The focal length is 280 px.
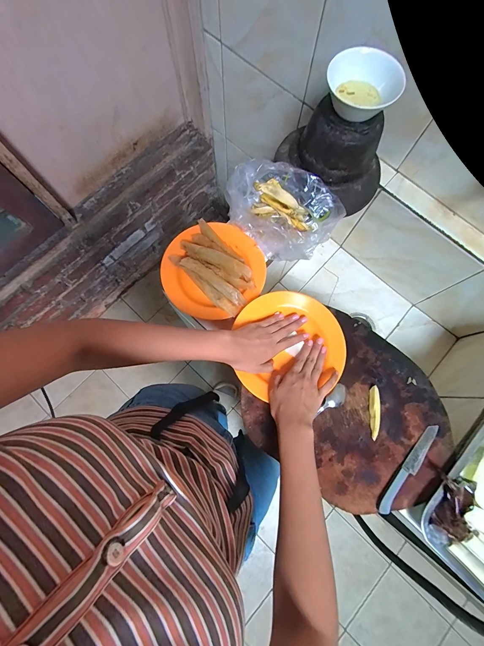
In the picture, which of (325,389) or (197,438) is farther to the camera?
(325,389)

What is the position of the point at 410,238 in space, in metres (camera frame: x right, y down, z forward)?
(0.432, -0.216, 0.726)

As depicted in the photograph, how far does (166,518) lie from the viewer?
21.3cm

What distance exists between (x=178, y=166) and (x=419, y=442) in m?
1.152

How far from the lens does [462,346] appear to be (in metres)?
0.810

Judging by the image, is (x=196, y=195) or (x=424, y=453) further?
(x=196, y=195)

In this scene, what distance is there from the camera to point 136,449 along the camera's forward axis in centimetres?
24.4

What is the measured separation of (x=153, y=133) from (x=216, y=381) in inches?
39.77

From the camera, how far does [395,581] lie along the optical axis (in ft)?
3.675

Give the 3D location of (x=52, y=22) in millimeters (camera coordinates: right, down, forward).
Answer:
(-428, -680, 639)

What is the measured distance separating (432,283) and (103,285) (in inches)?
47.91

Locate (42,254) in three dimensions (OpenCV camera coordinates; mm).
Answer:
(-655, -224, 929)

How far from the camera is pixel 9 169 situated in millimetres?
689

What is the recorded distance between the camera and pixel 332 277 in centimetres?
92.4

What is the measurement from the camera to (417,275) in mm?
809

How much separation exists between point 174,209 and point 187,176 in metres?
0.149

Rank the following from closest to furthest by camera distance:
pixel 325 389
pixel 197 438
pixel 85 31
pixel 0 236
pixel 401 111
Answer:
pixel 197 438 → pixel 325 389 → pixel 401 111 → pixel 85 31 → pixel 0 236

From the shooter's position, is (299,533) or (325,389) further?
(325,389)

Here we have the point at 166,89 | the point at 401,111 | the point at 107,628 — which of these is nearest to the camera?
the point at 107,628

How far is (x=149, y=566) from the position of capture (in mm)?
182

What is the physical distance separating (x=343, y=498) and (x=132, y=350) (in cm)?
44.4

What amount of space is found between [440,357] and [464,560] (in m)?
0.534

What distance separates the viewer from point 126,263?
4.106ft
